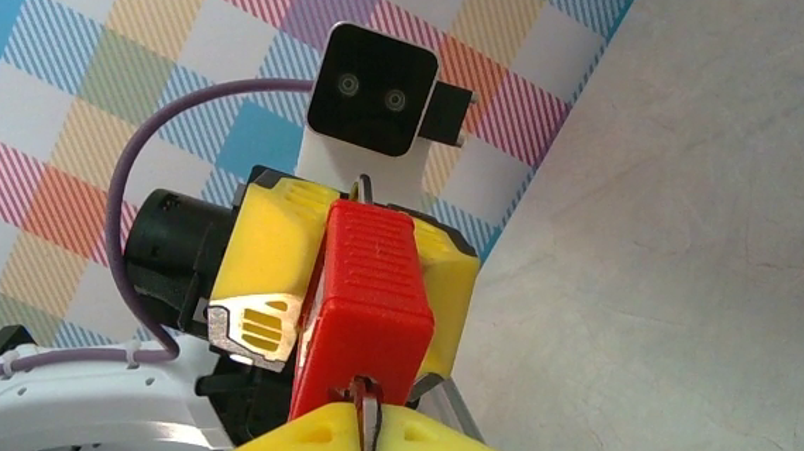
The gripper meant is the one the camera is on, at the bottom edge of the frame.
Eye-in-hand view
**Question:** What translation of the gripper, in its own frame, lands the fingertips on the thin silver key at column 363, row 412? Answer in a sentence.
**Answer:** Head 0.0 cm to the right, 0.9 cm up and 0.3 cm back.

